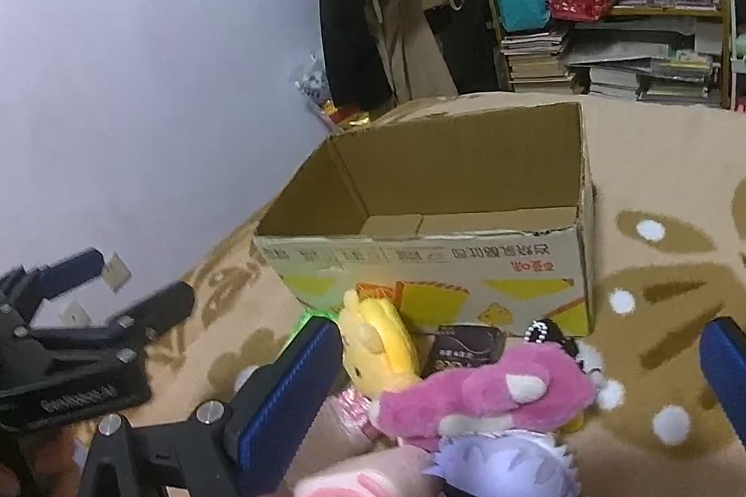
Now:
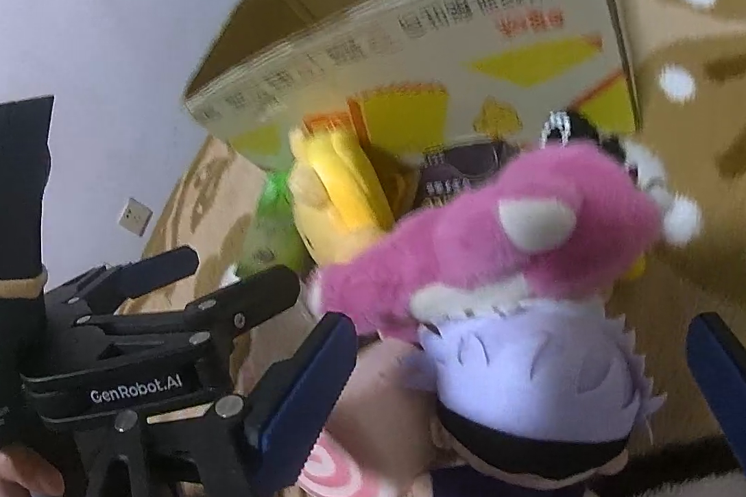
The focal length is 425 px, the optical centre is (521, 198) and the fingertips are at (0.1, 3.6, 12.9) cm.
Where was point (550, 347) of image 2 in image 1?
[522, 456]
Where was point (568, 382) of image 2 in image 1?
[529, 476]
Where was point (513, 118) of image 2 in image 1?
[507, 317]
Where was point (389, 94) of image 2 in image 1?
[428, 286]
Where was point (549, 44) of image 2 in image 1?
[541, 279]
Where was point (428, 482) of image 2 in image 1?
out of view
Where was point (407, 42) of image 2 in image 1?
[452, 259]
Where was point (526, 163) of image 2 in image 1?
[519, 351]
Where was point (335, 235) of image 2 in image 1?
[384, 373]
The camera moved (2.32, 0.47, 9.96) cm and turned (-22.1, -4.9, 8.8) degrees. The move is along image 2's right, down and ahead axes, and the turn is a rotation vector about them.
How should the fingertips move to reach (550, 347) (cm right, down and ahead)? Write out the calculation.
In image 1: (522, 456)
Lens distortion: too large to triangulate
Depth: about 11.8 cm
Right of the camera: about 0.9 cm
Down from the camera: about 4.3 cm
From the fingertips = (right, down, depth) - fingertips = (0.9, 4.3, 11.8) - (0.1, 3.6, 12.9) = (0.8, 0.7, -1.1) cm
Between the fingers? yes
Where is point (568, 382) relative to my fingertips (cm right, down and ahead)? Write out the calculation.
In image 1: (529, 476)
Lens distortion: too large to triangulate
Depth: about 11.3 cm
Right of the camera: about 1.3 cm
Down from the camera: about 5.3 cm
From the fingertips = (right, down, depth) - fingertips = (1.3, 5.3, 11.3) - (0.1, 3.6, 12.9) = (1.2, 1.7, -1.6) cm
Between the fingers? maybe
